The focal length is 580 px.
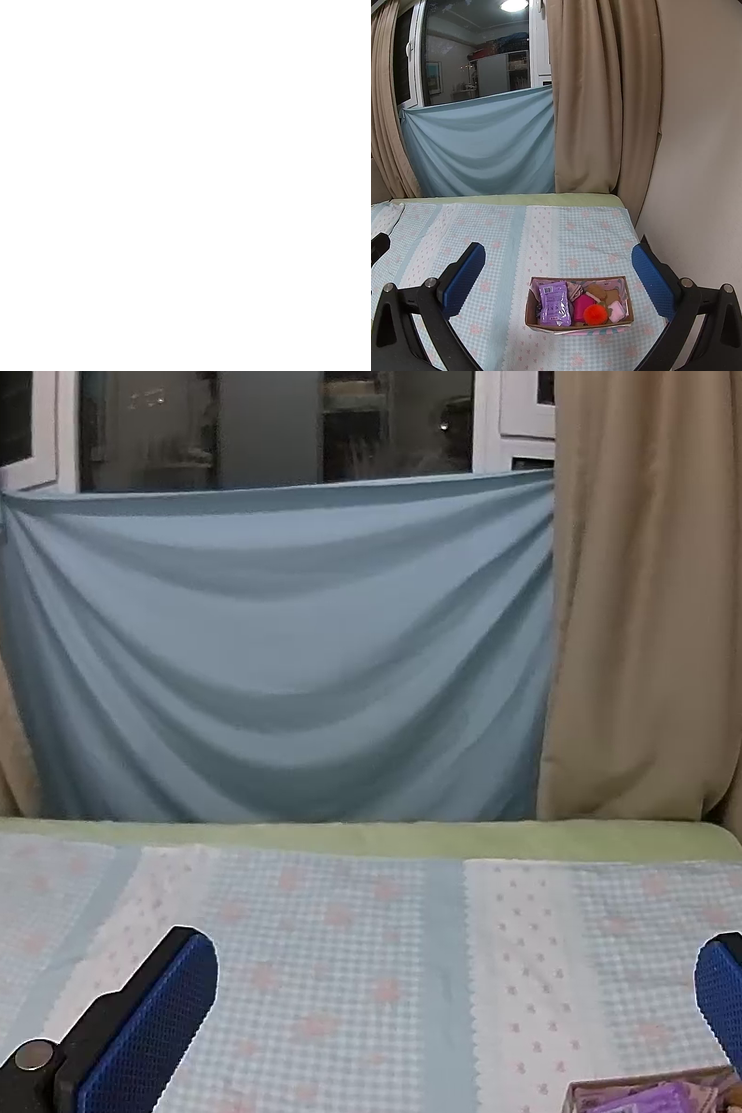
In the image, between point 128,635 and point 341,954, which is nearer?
point 341,954

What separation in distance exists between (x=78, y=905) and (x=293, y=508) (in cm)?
81.7

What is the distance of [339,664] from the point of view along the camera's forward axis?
1.15 m

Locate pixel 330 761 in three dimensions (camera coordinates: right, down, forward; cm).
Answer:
(-8.8, 3.9, 123.1)

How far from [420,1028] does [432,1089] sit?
0.10 metres

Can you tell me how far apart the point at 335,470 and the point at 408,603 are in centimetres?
29.4

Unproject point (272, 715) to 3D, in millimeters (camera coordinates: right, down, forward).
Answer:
(-208, -57, 1210)

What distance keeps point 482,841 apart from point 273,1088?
614mm

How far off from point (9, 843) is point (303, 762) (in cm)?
71.5

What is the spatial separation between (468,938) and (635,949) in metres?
0.26

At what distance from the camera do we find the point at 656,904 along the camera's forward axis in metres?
0.83

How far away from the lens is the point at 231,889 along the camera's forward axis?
0.95 metres

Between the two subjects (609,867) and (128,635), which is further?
(128,635)

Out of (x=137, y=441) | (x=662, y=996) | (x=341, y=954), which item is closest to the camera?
(x=662, y=996)

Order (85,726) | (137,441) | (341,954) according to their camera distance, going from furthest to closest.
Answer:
(85,726), (137,441), (341,954)

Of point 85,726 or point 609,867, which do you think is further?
point 85,726

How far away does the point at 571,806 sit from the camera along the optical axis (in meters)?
1.05

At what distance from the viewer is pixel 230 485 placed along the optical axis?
100.7 cm

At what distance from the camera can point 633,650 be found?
88.5 cm

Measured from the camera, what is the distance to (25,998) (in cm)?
71.5

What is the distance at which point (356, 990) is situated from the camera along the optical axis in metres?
0.74

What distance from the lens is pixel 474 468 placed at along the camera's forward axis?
0.96m

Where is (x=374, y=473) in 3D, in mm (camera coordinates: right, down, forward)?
(-7, -496, 983)
